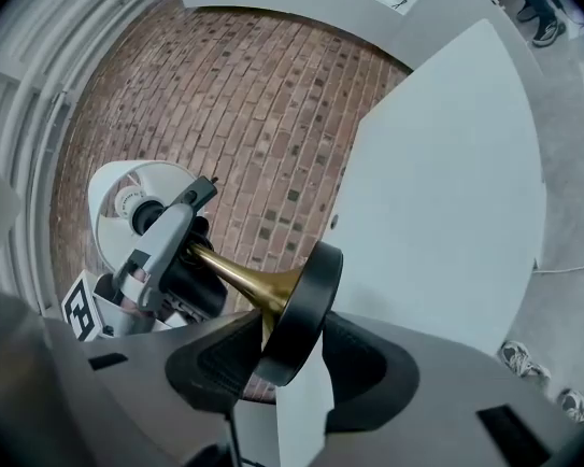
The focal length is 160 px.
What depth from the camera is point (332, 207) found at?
0.66m

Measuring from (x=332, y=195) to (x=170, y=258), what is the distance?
0.62 meters

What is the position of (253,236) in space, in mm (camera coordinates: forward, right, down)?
(641, -156, 11)

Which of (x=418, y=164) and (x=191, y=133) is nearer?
(x=418, y=164)

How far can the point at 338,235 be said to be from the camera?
53.7cm

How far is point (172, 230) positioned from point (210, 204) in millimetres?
532

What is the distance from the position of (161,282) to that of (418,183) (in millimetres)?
407

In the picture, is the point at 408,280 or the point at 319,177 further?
the point at 319,177

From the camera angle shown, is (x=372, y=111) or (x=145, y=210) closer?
(x=145, y=210)

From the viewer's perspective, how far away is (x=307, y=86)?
573 millimetres

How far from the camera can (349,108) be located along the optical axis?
607 mm

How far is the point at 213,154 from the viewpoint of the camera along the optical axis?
57.4 cm

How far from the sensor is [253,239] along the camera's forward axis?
642 mm

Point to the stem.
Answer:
(236, 273)

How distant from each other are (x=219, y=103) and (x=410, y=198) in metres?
0.77

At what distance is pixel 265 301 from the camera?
0.376 feet

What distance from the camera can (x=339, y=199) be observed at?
62.1cm

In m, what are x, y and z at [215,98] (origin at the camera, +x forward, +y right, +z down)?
(0.535, -0.327, -0.581)
